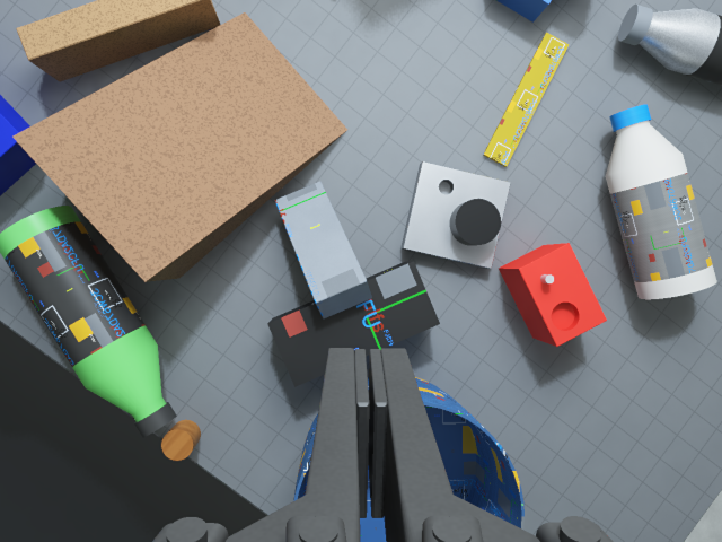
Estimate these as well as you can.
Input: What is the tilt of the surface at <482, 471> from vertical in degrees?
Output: 3
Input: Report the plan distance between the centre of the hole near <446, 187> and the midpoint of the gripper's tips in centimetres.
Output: 13.2
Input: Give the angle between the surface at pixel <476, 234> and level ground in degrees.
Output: 0
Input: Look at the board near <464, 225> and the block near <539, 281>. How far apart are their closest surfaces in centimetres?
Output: 1.0
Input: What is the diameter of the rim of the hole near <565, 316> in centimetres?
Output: 2.3
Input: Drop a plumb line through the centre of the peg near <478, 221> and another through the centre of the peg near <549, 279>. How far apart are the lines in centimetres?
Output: 6.7
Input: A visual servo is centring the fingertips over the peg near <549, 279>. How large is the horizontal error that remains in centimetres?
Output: 16.5
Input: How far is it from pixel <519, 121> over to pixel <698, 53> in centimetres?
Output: 15.0
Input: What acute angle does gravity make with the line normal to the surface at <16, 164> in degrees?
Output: 90
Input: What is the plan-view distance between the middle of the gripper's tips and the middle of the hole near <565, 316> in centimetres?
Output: 18.1
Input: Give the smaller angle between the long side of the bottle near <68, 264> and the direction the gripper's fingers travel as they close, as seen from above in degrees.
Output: 58
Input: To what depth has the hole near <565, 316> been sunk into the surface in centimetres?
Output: 0.9
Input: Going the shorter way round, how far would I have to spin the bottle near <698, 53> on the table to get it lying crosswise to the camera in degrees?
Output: 15
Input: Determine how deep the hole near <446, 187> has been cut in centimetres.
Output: 1.3
